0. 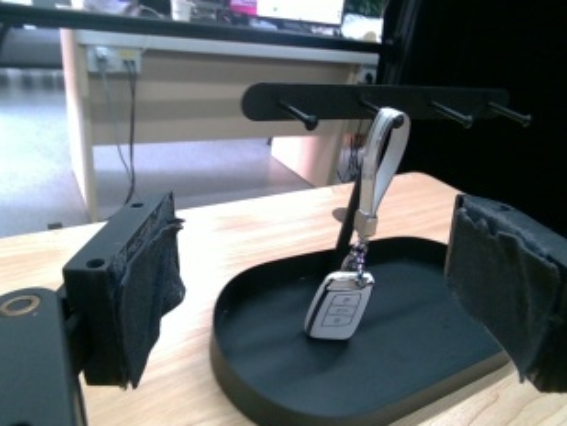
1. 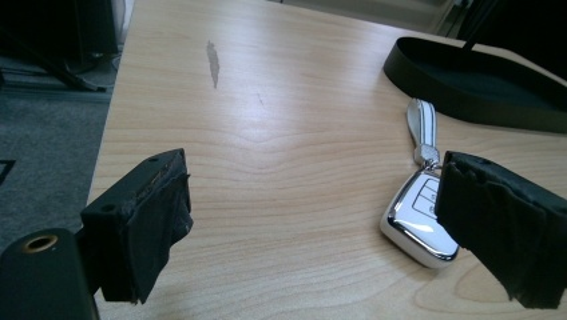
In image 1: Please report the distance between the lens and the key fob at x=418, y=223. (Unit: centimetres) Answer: Around 16 cm.
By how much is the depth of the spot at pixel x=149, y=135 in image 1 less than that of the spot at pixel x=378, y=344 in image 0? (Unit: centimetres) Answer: 16 cm.
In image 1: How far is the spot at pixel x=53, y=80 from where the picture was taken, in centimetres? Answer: Around 116 cm.
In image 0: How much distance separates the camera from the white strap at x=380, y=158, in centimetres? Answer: Around 27 cm.
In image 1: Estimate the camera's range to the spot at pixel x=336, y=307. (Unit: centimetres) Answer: Around 13 cm.
